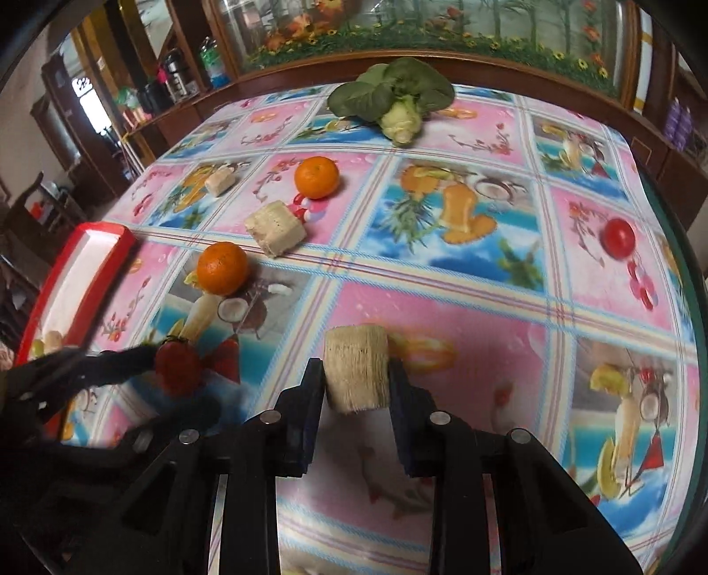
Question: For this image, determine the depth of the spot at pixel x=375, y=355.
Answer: 0.107 meters

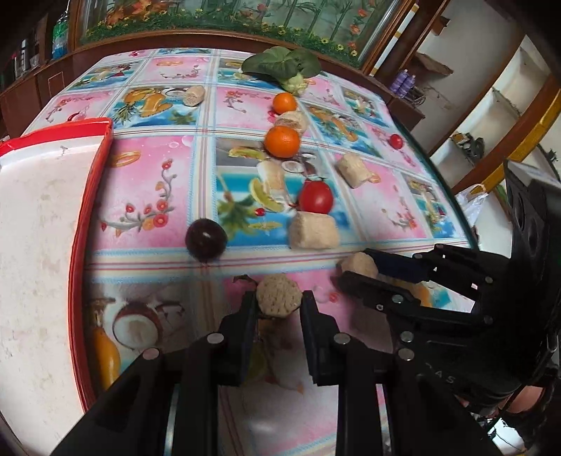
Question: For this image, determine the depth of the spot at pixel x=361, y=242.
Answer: 0.191 meters

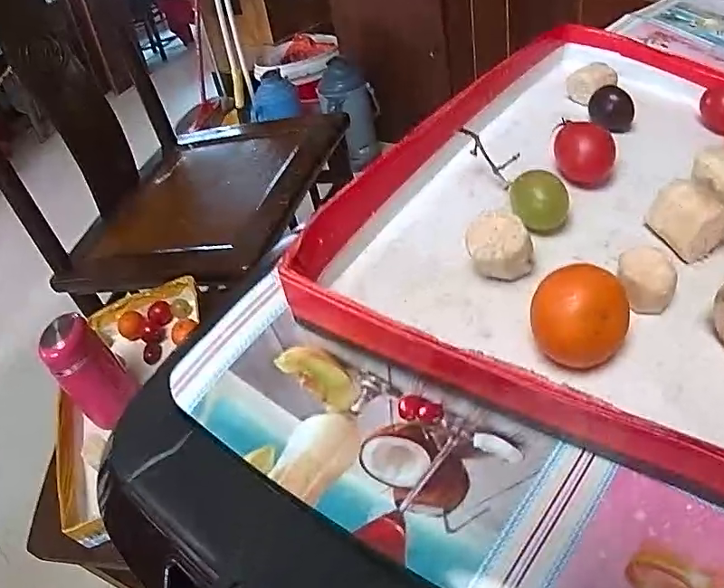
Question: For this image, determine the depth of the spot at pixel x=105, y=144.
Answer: 0.860 meters

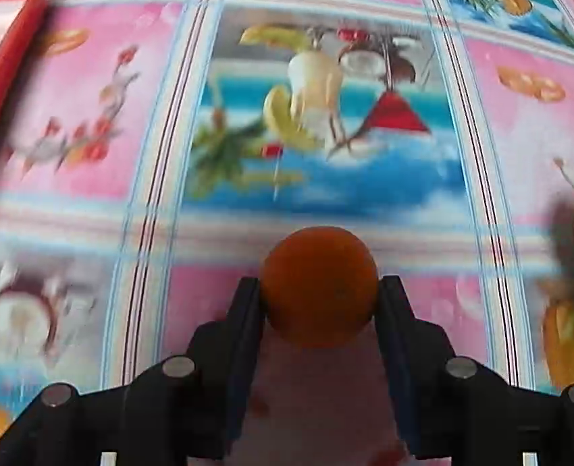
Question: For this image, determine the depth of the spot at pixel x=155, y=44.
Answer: 0.188 meters

